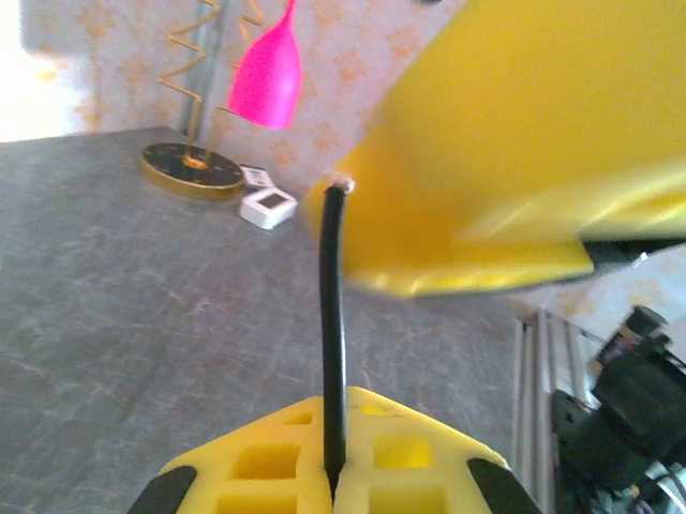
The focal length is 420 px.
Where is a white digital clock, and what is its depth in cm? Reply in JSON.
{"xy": [270, 206], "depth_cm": 60.3}
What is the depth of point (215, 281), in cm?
45.9
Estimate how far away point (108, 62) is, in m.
0.628
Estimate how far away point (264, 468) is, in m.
0.073
